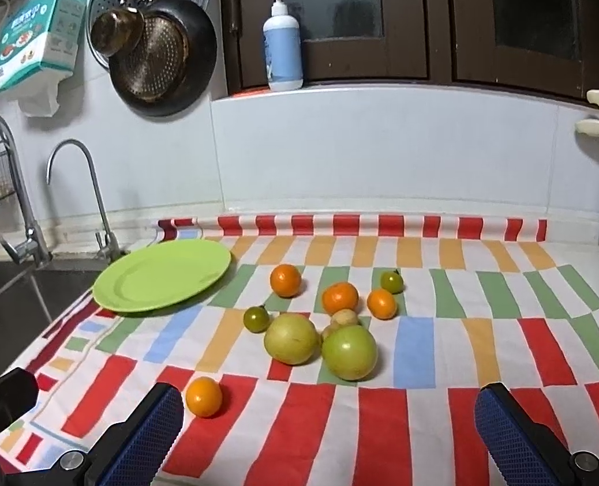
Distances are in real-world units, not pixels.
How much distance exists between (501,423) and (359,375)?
22.0 cm

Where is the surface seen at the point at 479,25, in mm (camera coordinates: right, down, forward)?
(300, -392, 478)

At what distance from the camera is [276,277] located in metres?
0.433

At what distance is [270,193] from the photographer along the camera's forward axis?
24.76 inches

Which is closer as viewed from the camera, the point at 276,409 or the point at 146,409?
the point at 146,409

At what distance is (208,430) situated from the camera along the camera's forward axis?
0.856 ft

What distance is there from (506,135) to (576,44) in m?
0.274

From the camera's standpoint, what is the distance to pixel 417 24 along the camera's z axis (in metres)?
0.510

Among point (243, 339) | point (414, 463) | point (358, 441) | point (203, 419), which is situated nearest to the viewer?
point (414, 463)

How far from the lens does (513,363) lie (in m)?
0.286

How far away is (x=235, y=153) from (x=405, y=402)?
494 millimetres

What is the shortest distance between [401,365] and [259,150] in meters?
0.431

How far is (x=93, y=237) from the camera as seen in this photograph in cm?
73.6

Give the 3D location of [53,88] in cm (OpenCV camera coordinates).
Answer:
(-51.5, -33.4, 55.9)

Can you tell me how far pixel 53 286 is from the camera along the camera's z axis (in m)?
0.590

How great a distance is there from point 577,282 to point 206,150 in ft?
2.079

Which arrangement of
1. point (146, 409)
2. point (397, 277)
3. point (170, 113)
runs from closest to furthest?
point (146, 409) → point (397, 277) → point (170, 113)

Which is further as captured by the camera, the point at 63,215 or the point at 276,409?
the point at 63,215

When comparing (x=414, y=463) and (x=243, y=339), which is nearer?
(x=414, y=463)

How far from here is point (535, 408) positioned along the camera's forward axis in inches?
9.16

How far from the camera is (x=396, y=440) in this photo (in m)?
0.235

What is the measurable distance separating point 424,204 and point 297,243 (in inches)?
8.81

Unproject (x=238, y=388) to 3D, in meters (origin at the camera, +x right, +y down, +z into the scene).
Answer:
(-0.059, 0.132, 0.305)
